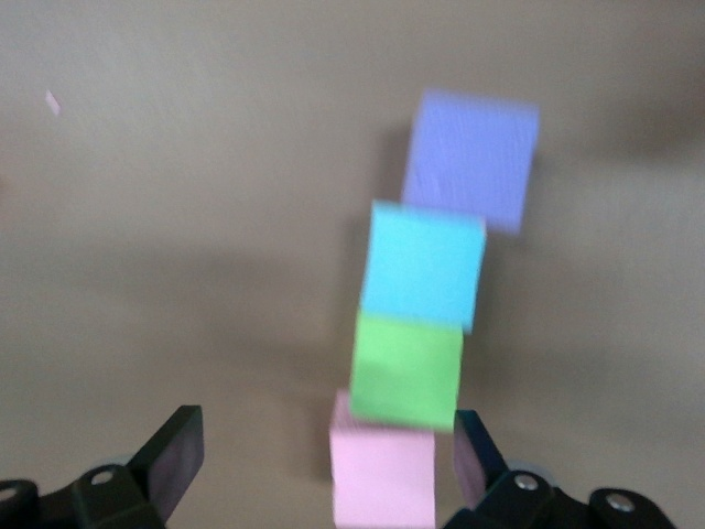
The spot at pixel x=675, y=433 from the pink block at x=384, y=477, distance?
They're about 8.2 inches apart.

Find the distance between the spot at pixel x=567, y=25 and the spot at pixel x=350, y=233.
7.3 inches

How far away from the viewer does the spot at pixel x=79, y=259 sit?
About 11.7 inches from the camera.

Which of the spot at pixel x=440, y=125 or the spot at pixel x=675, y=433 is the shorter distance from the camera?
Looks like the spot at pixel x=440, y=125.

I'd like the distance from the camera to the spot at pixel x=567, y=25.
It's roughly 10.2 inches from the lens.

